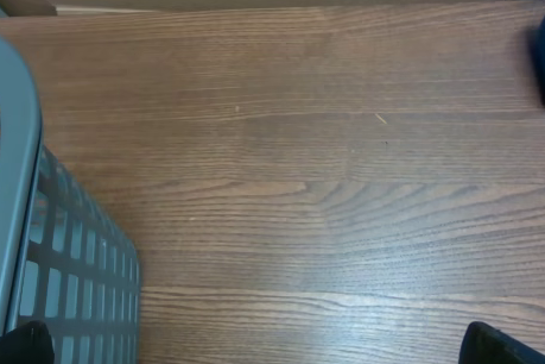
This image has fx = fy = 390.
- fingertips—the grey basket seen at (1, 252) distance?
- 11.1 cm
